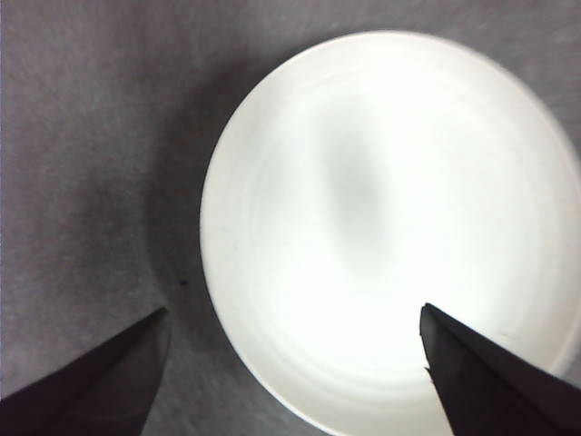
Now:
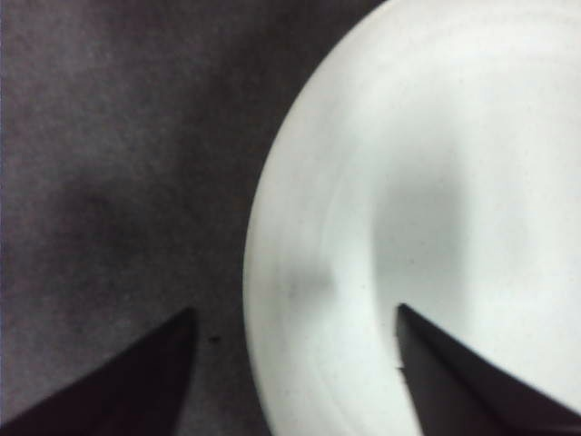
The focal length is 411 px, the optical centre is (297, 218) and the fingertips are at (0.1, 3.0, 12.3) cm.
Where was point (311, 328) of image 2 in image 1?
[251, 269]
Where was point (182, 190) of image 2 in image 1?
[159, 183]
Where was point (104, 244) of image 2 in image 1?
[106, 221]
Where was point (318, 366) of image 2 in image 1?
[255, 295]
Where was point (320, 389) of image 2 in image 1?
[256, 308]
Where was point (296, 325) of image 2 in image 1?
[239, 268]
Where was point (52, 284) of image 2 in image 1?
[70, 248]
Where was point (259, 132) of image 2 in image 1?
[209, 144]
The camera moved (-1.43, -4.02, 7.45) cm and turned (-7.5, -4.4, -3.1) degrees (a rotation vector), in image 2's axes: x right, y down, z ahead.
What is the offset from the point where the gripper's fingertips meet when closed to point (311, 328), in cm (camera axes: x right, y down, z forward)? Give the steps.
Match in image 1: (251, 269)
Lens distortion: small
With the camera's turn undone = (251, 269) rotated by (7.5, 4.4, 3.1) degrees = (282, 213)
Disparity in y = 213 − 328 = -115 px
Pixels from centre = 213 − 218 = -5 px
Depth = (focal length × move down − pixels from centre × move ahead) ÷ disparity = (411 × (-4.02) − (-5) × 7.45) ÷ (-115) = (-1652.22 − (-37.25)) ÷ (-115) = -1614.97 ÷ (-115) = 14.0 cm
Right of the camera = (x − centre x) × depth ÷ focal length = (311 − 297) × 14.0 ÷ 411 = 0.5 cm
Down from the camera = (y − centre y) × depth ÷ focal length = (328 − 218) × 14.0 ÷ 411 = 3.7 cm
Offset = (right, down, depth) − fingertips = (0.5, 3.7, 14.0) − (0.1, 3.0, 12.3) = (0.4, 0.7, 1.7) cm
Would closing now pinch that exact spot? maybe
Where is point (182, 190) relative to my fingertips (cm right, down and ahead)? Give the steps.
Match in image 1: (159, 183)
Lens distortion: small
With the camera's turn undone = (159, 183) rotated by (7.5, 4.4, 3.1) degrees = (194, 123)
Disparity in y = 123 − 190 = -67 px
Pixels from centre = 123 − 218 = -95 px
Depth = (focal length × move down − pixels from centre × move ahead) ÷ disparity = (411 × (-4.02) − (-95) × 7.45) ÷ (-67) = (-1652.22 − (-707.75)) ÷ (-67) = -944.47 ÷ (-67) = 14.1 cm
Right of the camera = (x − centre x) × depth ÷ focal length = (182 − 297) × 14.1 ÷ 411 = -3.9 cm
Down from the camera = (y − centre y) × depth ÷ focal length = (190 − 218) × 14.1 ÷ 411 = -1.0 cm
Offset = (right, down, depth) − fingertips = (-3.9, -1.0, 14.1) − (0.1, 3.0, 12.3) = (-4.0, -4.0, 1.8) cm
Would closing now pinch that exact spot? no
